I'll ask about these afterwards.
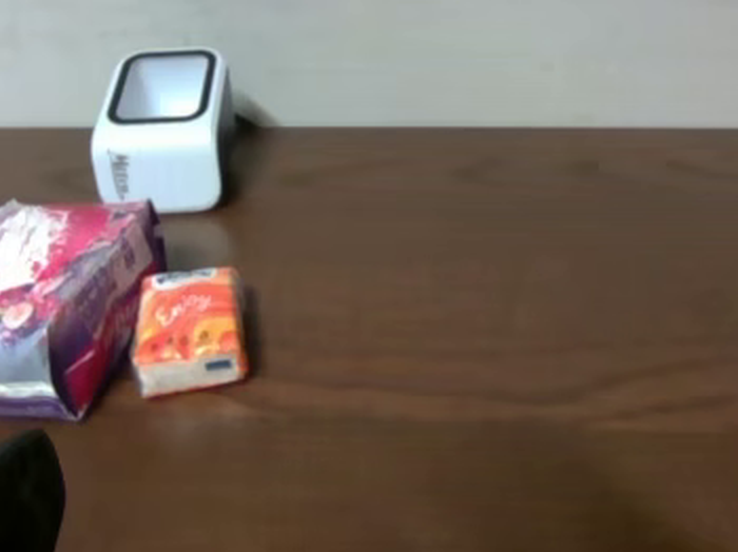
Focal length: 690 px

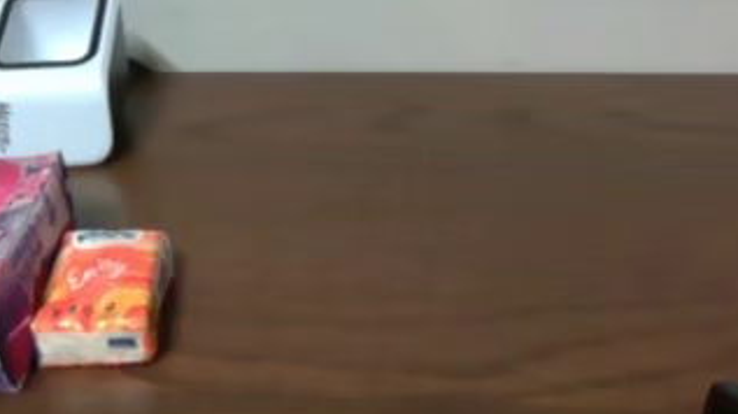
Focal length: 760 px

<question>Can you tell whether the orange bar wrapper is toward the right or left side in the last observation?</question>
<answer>left</answer>
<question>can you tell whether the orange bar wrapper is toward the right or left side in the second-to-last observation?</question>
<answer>left</answer>
